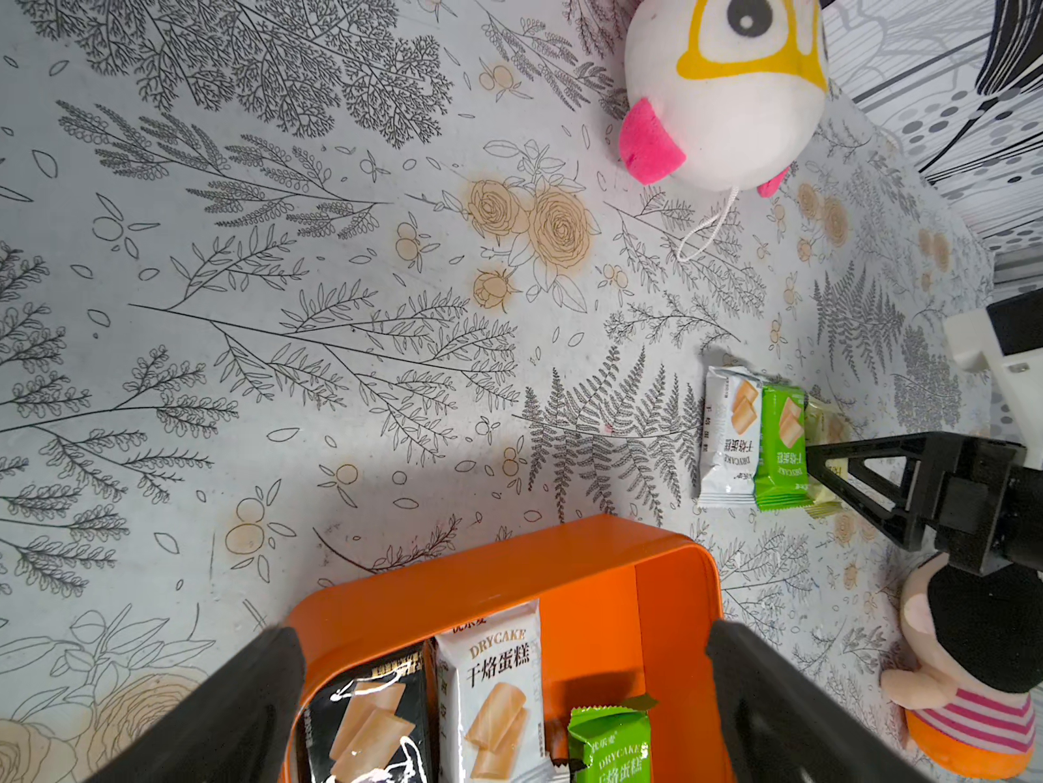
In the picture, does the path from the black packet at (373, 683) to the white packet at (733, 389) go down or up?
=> up
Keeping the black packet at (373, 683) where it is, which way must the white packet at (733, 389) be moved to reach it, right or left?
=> left
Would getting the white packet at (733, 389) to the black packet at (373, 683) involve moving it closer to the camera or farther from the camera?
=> closer
